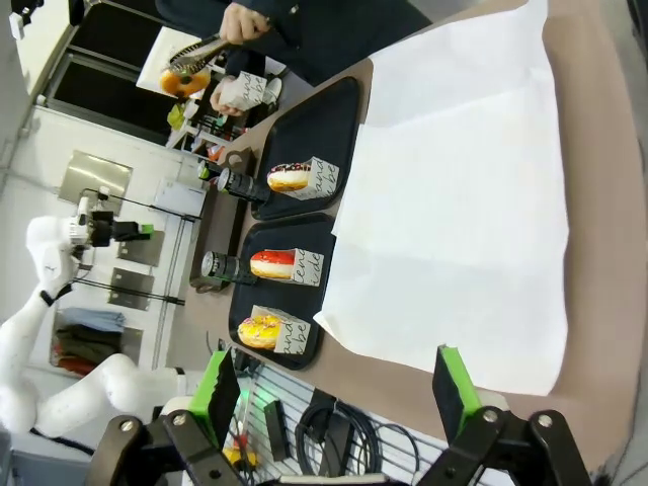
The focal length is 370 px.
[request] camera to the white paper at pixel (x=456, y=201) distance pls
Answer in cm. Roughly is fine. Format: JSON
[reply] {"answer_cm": 39}
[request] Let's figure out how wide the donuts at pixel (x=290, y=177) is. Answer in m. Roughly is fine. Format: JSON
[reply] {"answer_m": 0.04}
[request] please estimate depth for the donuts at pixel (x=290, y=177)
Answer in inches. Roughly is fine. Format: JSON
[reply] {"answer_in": 23}
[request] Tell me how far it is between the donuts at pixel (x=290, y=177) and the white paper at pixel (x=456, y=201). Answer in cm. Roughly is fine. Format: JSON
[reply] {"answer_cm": 29}
